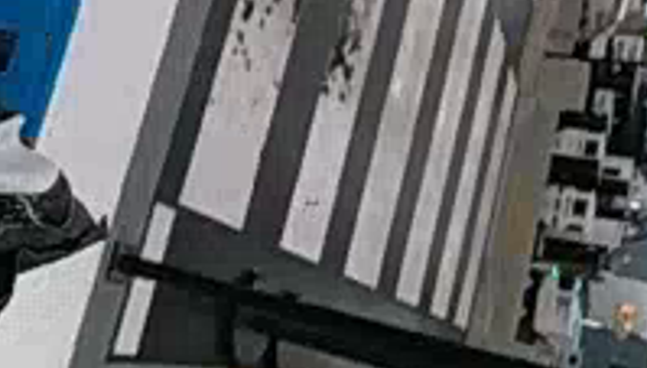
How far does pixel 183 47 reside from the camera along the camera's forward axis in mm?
1826

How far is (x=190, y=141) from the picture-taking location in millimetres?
1949

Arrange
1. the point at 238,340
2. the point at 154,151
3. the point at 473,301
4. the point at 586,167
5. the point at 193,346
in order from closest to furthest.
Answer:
the point at 154,151 → the point at 193,346 → the point at 238,340 → the point at 473,301 → the point at 586,167

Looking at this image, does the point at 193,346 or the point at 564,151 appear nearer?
the point at 193,346

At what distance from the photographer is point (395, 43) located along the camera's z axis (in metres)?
3.395

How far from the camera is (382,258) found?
149.24 inches

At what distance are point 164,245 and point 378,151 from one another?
5.531 ft

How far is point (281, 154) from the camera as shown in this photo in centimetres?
250.5

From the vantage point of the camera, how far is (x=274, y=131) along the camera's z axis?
2.422 meters

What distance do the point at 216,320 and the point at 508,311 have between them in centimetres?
545.5

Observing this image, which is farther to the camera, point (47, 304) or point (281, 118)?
point (281, 118)

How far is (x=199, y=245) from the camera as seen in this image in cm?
209.9

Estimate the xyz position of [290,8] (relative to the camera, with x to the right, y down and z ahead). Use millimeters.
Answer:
(-117, -596, 2380)

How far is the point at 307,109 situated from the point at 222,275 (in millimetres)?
729

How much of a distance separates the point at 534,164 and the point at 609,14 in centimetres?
328.6

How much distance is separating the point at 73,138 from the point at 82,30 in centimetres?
7.6

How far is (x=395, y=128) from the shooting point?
3612 millimetres

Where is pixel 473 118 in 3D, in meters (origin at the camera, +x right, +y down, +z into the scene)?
(1.026, -0.464, 5.157)

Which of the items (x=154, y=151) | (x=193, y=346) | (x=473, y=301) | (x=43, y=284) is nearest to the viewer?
(x=43, y=284)

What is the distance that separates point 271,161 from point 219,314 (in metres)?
0.548

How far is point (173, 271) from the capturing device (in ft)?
5.501

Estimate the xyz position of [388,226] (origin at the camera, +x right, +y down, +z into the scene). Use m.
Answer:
(0.320, 0.218, 3.775)

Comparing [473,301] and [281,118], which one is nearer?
[281,118]
